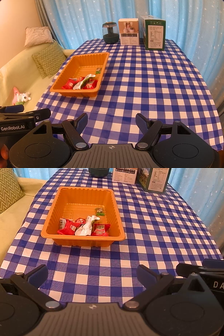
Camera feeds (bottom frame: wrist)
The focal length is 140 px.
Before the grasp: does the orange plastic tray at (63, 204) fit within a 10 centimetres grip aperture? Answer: No.
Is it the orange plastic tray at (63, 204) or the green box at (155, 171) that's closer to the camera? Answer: The orange plastic tray.
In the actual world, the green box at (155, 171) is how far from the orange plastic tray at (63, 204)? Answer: 48.2 centimetres.
